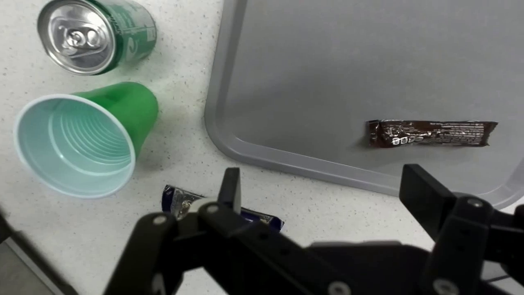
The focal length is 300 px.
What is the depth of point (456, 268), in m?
0.07
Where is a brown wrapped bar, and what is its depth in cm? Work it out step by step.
Position in the image: (431, 134)
Edge pixels: (431, 121), (431, 144)
Span in the image = 144 − 121 = 23 px
Real span ≈ 2.7 cm
Distance from the camera = focal length × real span / span in the image = 300 × 2.7 / 23 = 35.2 cm
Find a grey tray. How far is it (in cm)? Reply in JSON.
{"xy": [328, 73], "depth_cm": 32.9}
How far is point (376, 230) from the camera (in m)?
0.42
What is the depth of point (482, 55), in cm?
32.2
